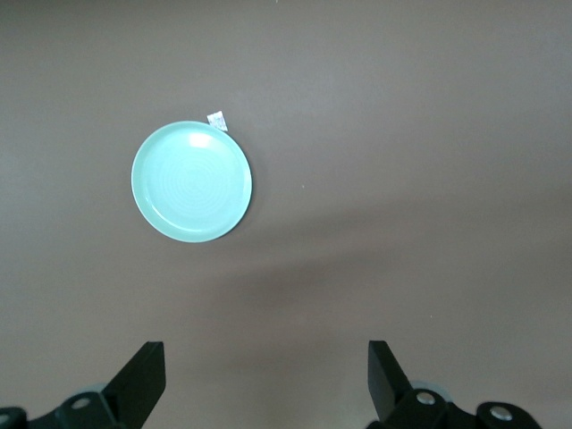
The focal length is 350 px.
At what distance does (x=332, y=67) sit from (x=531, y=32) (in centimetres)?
29.3

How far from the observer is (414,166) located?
1.770 ft

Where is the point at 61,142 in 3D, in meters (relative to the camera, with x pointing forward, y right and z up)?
(0.539, -0.357, 0.119)

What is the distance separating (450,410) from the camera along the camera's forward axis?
0.332ft

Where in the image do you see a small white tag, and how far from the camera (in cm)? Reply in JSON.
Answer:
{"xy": [216, 120], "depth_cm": 53.2}

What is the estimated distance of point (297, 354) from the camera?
23.42 inches

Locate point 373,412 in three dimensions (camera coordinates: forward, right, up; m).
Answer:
(0.613, 0.150, -0.346)

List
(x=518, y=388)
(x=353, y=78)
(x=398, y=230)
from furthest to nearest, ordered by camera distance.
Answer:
(x=518, y=388) > (x=398, y=230) > (x=353, y=78)

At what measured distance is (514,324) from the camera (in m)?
0.582

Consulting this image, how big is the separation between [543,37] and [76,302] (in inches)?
33.23

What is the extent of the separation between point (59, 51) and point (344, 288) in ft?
1.879

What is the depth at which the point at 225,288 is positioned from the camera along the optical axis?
577mm

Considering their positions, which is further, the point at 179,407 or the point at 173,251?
the point at 179,407

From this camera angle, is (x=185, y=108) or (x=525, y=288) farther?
(x=525, y=288)

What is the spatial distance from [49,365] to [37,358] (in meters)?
0.023

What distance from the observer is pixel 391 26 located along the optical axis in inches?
19.88

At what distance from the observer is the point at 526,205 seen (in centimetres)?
54.7

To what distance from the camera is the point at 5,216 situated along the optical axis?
1.835ft
